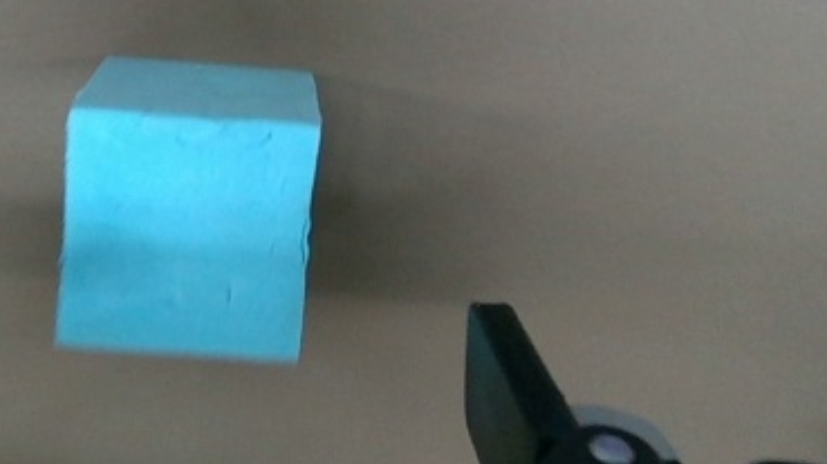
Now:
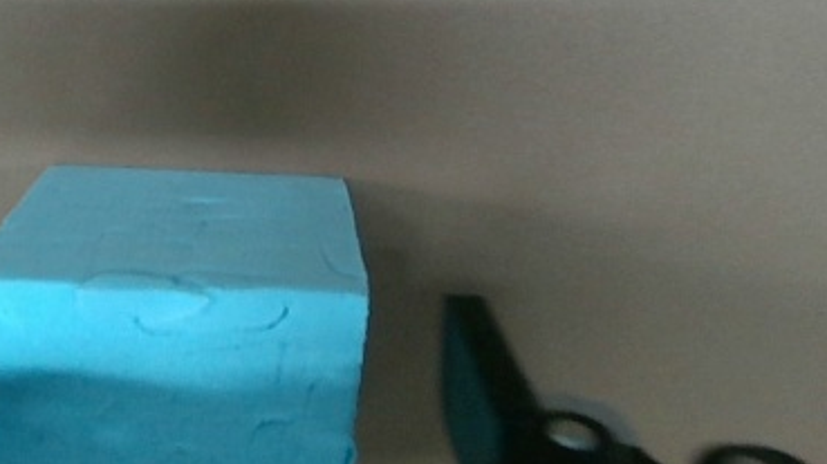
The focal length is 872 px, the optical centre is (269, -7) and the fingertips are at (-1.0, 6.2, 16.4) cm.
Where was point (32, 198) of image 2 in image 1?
[102, 72]
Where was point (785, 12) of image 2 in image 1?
out of view
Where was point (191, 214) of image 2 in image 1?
[208, 86]
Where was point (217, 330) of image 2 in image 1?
[228, 146]
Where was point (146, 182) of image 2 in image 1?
[175, 71]
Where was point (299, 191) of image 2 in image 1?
[280, 78]
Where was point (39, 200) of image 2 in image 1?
[107, 73]
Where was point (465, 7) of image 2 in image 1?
out of view
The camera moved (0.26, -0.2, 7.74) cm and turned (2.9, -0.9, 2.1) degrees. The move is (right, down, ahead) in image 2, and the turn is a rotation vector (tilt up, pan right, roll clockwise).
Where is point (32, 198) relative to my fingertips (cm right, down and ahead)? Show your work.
In image 1: (102, 72)
Lens distortion: small
With the camera's turn undone = (102, 72) rotated by (-2.9, 0.9, -2.1) degrees = (119, 122)
Disparity in x = 119 - 32 = 87 px
Pixels from centre = 119 - 269 = -150 px
Depth = (focal length * move right - pixels from centre * move ahead) / disparity = (872 * 0.26 - (-150) * 7.74) / 87 = (226.72 - (-1161)) / 87 = 1387.72 / 87 = 16.0 cm
Right of the camera = (x - centre x) * depth / focal length = (32 - 269) * 16.0 / 872 = -4.3 cm
Down from the camera = (y - centre y) * depth / focal length = (198 - (-7)) * 16.0 / 872 = 3.8 cm
Offset = (right, down, depth) - fingertips = (-4.3, 3.8, 16.0) - (-1.0, 6.2, 16.4) = (-3.3, -2.4, -0.4) cm
Would the fingertips close on that exact spot? no
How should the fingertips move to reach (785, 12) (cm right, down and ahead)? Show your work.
In image 1: out of view, so can't triangulate
Depth ≈ 17.9 cm
Right of the camera = (x - centre x) * depth / focal length = (785 - 269) * 17.9 / 872 = 10.6 cm
Down from the camera = (y - centre y) * depth / focal length = (12 - (-7)) * 17.9 / 872 = 0.4 cm
Offset = (right, down, depth) - fingertips = (10.6, 0.4, 17.9) - (-1.0, 6.2, 16.4) = (11.6, -5.8, 1.5) cm
Would the fingertips close on that exact spot? no
